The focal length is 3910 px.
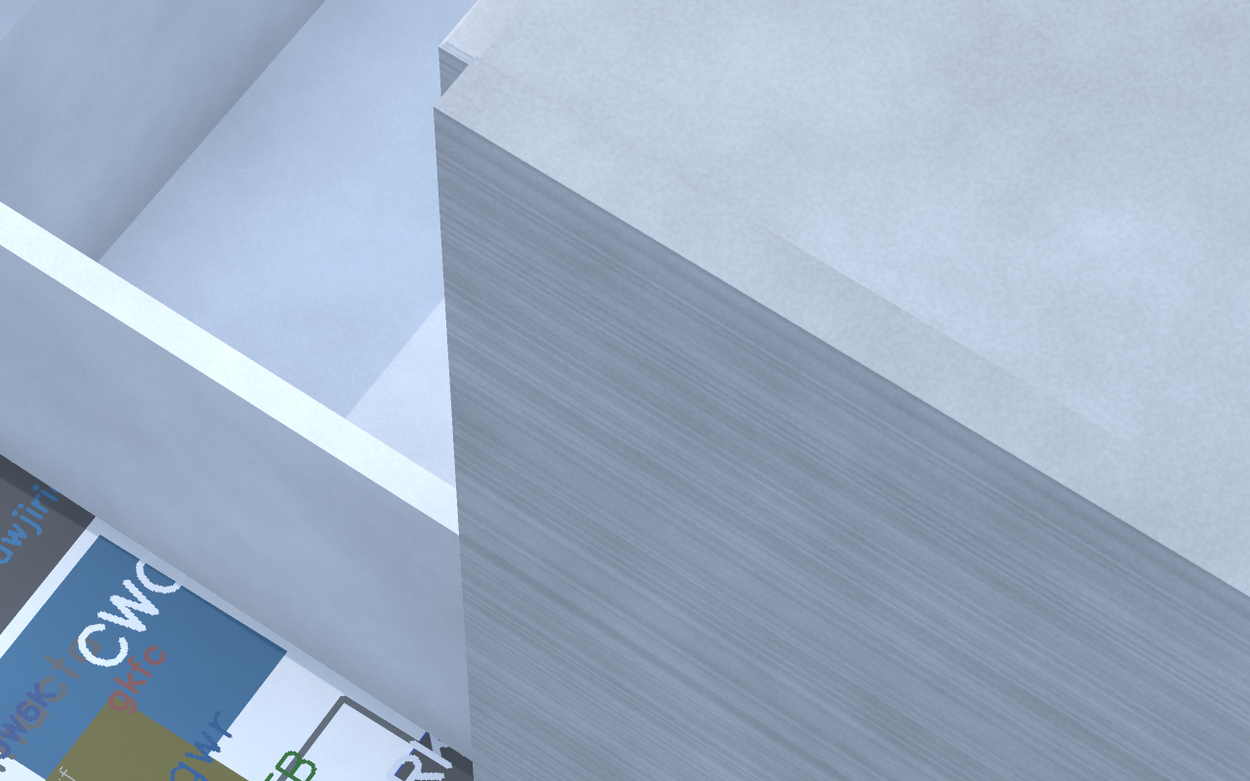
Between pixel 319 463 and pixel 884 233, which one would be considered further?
pixel 319 463

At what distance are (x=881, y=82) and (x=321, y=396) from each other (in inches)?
13.54

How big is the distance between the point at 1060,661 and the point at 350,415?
33.5 cm

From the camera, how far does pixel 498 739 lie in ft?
2.593

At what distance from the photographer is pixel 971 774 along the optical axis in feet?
2.159

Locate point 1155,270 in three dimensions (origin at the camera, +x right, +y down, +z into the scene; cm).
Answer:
(7.8, -1.8, 57.4)

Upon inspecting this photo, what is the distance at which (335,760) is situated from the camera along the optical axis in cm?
88.4

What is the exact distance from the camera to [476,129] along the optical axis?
58.4 centimetres

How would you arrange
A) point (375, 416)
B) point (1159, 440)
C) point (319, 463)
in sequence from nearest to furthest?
point (1159, 440), point (319, 463), point (375, 416)

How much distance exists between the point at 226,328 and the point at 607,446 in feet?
0.957

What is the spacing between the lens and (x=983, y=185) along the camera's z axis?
0.581 meters

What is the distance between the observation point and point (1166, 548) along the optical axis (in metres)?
0.553

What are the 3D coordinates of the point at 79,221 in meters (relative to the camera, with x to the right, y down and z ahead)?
(-0.126, -0.039, 0.907)

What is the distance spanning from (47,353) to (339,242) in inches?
4.53

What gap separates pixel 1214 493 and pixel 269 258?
411 millimetres

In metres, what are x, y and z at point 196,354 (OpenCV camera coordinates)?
(-0.086, -0.007, 0.788)

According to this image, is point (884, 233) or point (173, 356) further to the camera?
point (173, 356)

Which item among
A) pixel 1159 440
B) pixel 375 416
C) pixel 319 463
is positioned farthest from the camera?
pixel 375 416

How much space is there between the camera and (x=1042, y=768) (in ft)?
2.094

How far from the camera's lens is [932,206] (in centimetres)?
57.9

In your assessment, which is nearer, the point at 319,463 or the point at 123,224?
the point at 319,463

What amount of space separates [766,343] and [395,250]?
36.0 centimetres

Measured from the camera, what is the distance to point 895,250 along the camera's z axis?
575 mm
